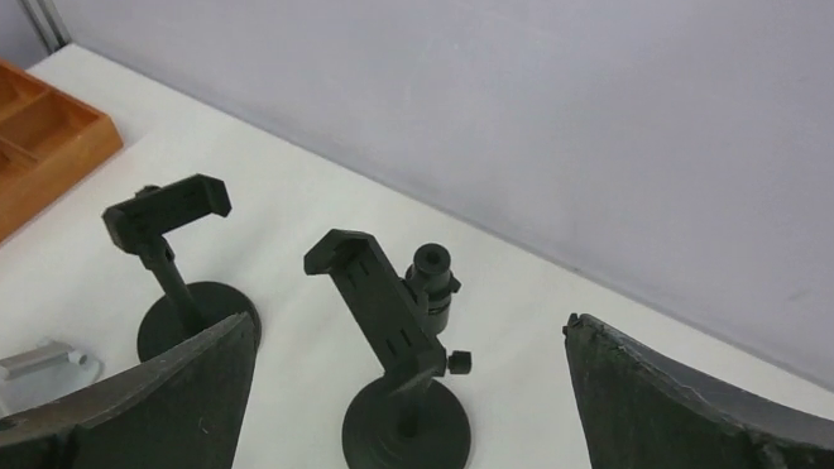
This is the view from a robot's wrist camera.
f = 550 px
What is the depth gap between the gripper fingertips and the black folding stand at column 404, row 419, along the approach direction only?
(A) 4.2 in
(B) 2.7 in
(A)

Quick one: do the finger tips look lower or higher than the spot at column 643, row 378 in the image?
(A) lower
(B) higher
(B)

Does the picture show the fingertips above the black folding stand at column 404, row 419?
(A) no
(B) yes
(B)

